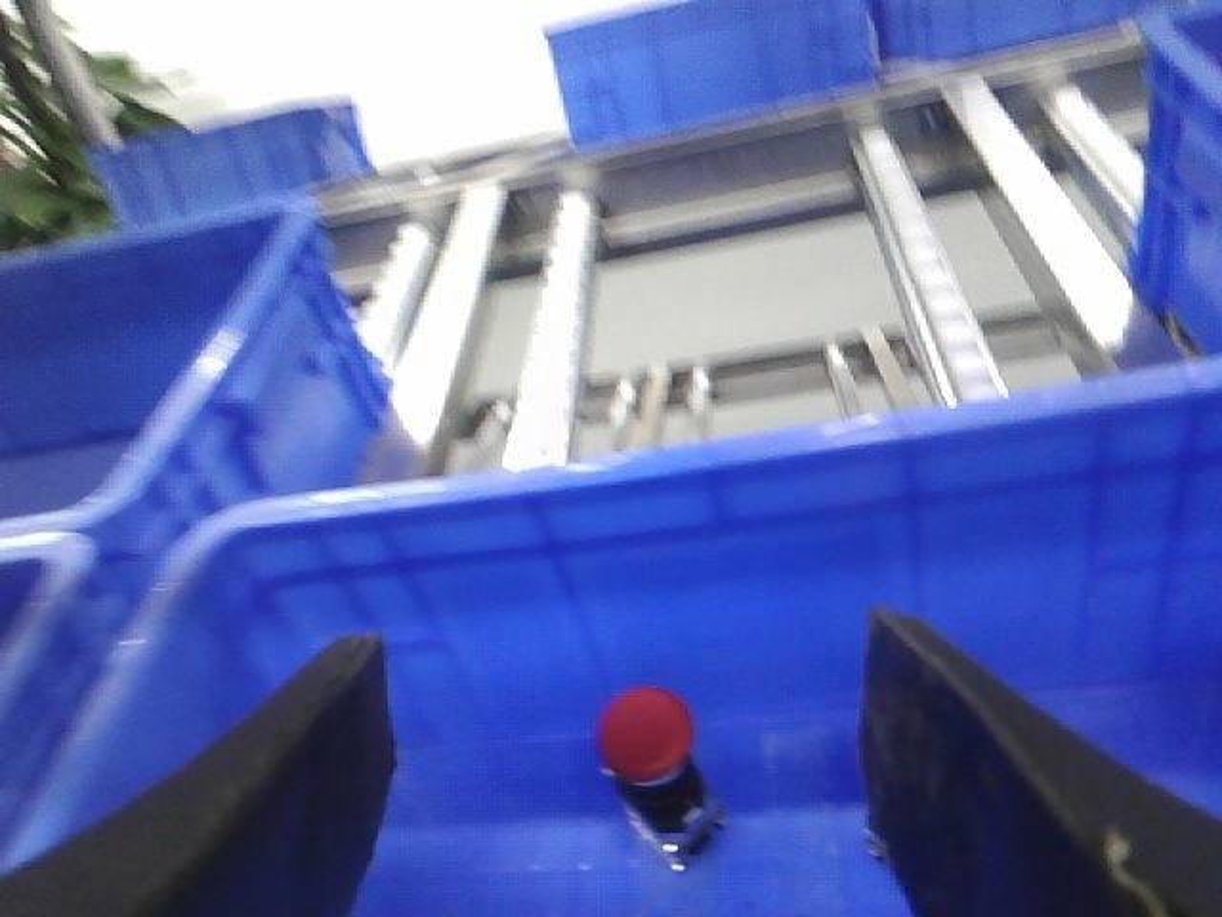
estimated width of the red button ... 3.7 cm.
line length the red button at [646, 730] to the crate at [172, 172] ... 164.6 cm.
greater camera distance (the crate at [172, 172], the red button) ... The crate.
